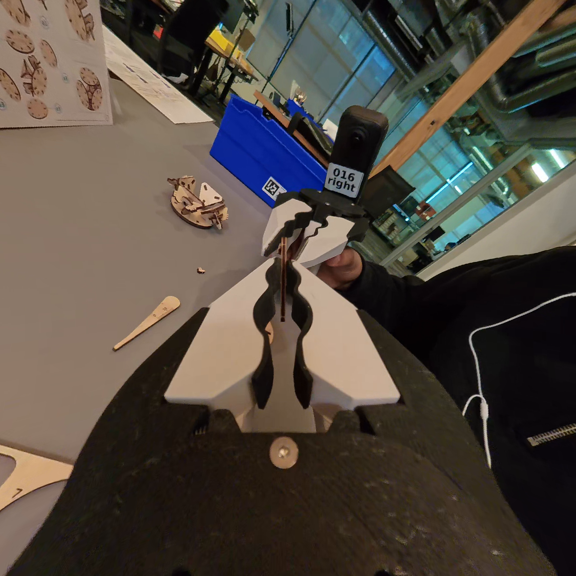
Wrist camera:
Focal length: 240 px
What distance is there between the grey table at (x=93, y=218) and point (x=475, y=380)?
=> approximately 39.8 centimeters
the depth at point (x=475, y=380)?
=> approximately 26.3 centimeters
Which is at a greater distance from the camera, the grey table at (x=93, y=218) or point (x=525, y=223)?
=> point (x=525, y=223)
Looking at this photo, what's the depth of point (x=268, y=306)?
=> approximately 10.2 centimeters
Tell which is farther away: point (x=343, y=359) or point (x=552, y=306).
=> point (x=552, y=306)
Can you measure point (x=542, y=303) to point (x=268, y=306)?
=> approximately 32.1 centimeters
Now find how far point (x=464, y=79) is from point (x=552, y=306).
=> approximately 296.0 centimeters
